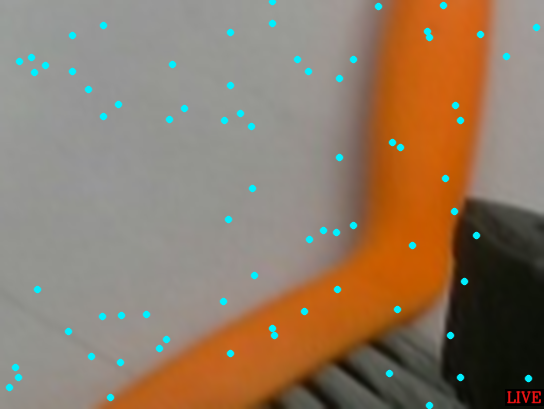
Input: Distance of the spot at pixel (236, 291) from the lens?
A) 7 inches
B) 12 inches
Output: A)
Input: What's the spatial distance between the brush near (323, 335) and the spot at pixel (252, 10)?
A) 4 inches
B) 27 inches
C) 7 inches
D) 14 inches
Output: A)
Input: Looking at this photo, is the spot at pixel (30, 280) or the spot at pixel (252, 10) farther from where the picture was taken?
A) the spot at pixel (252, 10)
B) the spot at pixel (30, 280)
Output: A)
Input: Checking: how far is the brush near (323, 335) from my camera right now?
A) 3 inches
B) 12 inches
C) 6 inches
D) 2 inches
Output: C)
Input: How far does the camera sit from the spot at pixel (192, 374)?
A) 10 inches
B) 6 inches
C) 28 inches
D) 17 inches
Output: B)
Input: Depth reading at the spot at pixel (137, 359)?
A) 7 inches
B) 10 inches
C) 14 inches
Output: A)
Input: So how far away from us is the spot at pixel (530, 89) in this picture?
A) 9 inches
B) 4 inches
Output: A)
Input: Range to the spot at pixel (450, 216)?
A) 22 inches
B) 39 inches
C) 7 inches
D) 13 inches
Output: C)
